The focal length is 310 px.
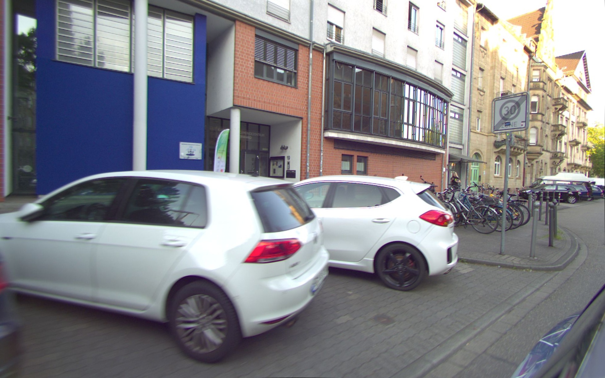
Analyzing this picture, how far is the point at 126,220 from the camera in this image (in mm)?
2752

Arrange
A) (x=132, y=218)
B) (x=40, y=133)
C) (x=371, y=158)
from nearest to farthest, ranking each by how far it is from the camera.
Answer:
(x=132, y=218) < (x=40, y=133) < (x=371, y=158)

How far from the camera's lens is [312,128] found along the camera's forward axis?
1522 cm

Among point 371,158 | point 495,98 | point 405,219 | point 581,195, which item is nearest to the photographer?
point 405,219

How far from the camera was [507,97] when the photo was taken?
5929mm

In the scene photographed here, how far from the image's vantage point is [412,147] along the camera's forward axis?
20745 mm

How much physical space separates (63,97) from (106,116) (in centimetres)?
126

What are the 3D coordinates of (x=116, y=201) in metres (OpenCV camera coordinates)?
(-1.63, 0.14, 2.81)

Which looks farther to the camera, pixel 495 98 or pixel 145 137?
pixel 145 137

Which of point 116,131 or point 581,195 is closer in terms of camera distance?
point 116,131

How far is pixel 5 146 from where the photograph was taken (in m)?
8.57

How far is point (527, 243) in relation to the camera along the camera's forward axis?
6913 millimetres

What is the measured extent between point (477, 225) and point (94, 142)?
12.0 meters

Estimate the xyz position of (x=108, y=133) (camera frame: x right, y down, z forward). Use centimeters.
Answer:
(-648, -171, 1067)

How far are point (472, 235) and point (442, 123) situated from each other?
1668cm

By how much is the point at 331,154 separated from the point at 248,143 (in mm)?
5708

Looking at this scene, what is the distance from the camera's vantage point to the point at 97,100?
10.5m

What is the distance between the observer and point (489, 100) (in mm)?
6108

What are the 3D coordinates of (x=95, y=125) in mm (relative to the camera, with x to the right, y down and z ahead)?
(-6810, -1918, 10474)

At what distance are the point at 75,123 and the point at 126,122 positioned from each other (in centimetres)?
148

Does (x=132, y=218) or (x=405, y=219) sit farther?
(x=405, y=219)

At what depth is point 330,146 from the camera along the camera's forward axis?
16037 millimetres

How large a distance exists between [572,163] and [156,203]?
65540 millimetres
